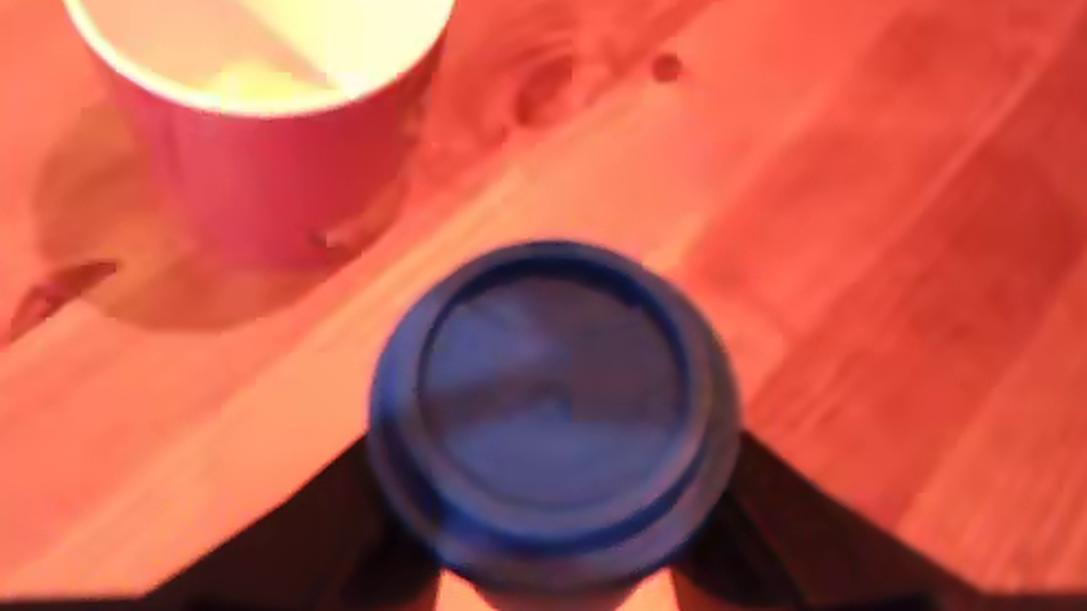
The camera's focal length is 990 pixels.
Estimate the dark blue coffee capsule located at <557, 406>'s real width, not how big it looks in the image.
about 0.034 m
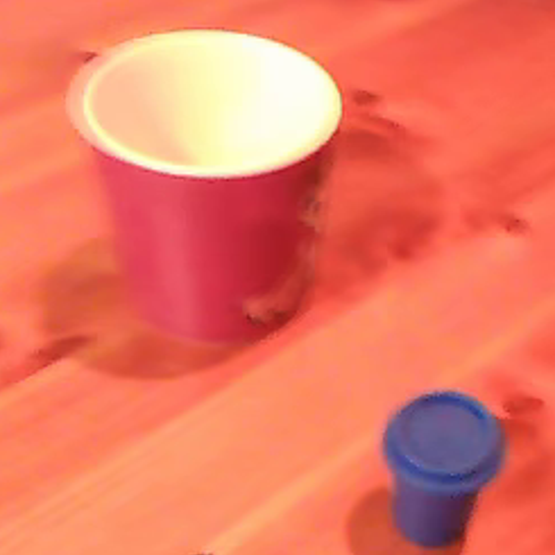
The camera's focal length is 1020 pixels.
Estimate the cup located at <209, 125>'s real width, not how big it looks in the image.
about 0.070 m
